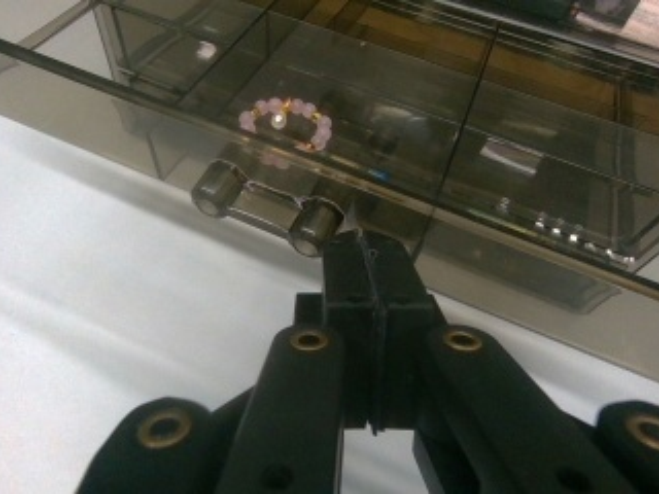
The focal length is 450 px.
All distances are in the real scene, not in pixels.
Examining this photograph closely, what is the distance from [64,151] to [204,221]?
0.275 feet

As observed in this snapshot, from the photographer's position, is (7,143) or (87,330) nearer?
(87,330)

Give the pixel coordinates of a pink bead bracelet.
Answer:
(287, 122)

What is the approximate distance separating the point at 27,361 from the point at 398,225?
145mm

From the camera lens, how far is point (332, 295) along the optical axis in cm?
8.0

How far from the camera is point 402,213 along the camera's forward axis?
0.306 feet

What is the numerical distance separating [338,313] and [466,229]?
3.2cm

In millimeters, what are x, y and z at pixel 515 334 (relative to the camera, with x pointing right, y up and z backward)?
(77, -36, -188)

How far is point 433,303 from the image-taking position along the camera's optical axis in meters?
0.079

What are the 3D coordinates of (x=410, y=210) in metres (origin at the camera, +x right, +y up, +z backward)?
(0.016, 0.007, -0.092)

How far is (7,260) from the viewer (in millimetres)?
179

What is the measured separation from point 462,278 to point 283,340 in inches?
1.82

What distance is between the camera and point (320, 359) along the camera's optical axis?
0.068 m

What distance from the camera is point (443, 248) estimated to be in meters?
0.095

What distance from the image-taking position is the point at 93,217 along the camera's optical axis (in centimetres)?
19.6

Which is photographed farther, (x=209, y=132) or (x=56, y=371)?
(x=56, y=371)

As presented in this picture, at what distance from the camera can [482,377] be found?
64mm

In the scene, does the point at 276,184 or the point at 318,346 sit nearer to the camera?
the point at 318,346
